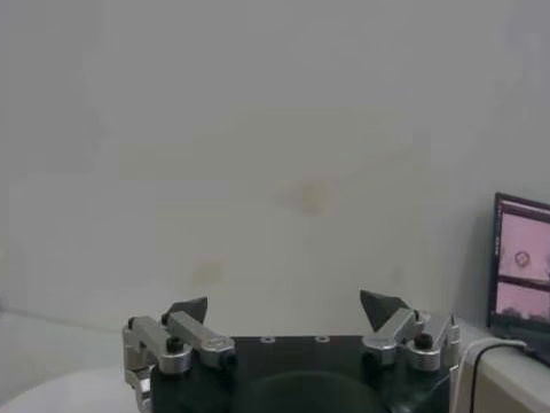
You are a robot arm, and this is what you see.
The z-distance from the camera to point x=109, y=239 is 67.4 centimetres.
The distance from the camera to point x=311, y=134 is 70.2 centimetres.
Measured from the camera, point x=212, y=29 is 67.9 centimetres away.
The range from the camera to point x=346, y=193 is 71.4 centimetres.
In this image, the depth of point x=520, y=291 is roughly 67.9 centimetres.
The distance between the camera and point x=195, y=270 comes out to 69.0 centimetres.
